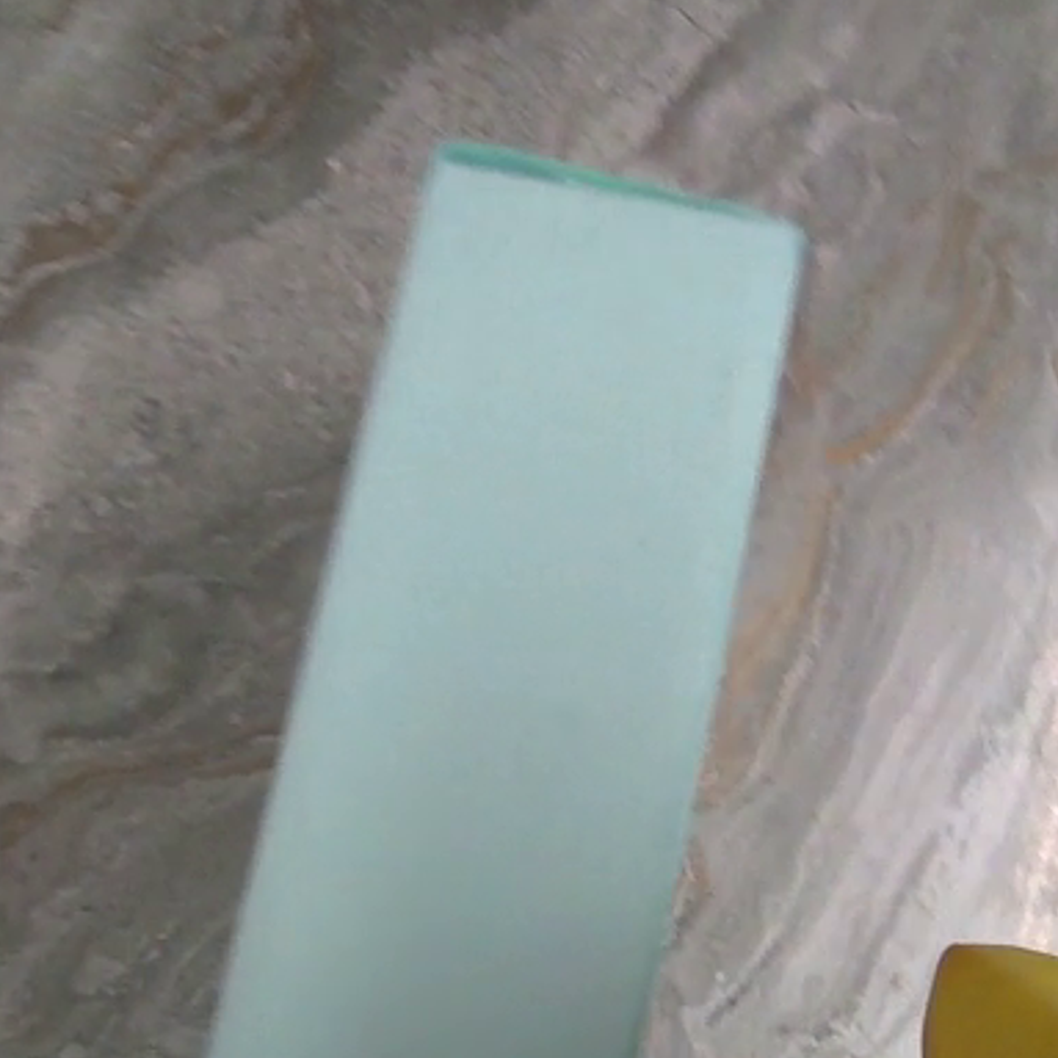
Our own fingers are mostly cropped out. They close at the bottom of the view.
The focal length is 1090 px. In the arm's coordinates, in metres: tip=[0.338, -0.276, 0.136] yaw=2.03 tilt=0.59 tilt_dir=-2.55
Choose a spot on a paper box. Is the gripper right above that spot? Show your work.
Paper box: at (517, 719)
Spot straight below the gripper: (444, 994)
Offset right in the picture ≈ 0.007 m
Offset up in the picture ≈ 0.026 m
Picture right, in the arm's axes = (cos(yaw), sin(yaw)) = (cos(2.03), sin(2.03)) = (-0.443, 0.896)
Picture up, in the arm's axes = (-sin(yaw), cos(yaw)) = (-0.896, -0.443)
Move = offset right × picture right + offset up × picture up = 0.007 × (-0.443, 0.896) + 0.026 × (-0.896, -0.443) = (-0.026, -0.005) m
Target = tip + move = (0.338, -0.276) + (-0.026, -0.005) = (0.312, -0.281) m
Length of the move = √((-0.026)² + (-0.005)²) = 0.026 m
Lined up (within 0.02 m)? 0.026 ≥ 0.02, so no
